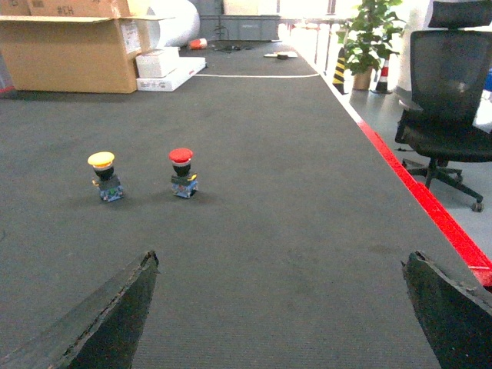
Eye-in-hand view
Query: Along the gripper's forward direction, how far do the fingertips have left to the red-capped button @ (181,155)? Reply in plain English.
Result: 382 millimetres from the fingertips.
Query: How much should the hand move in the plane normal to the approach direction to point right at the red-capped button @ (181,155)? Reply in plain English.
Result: Shift 127 millimetres to the left and 129 millimetres down.
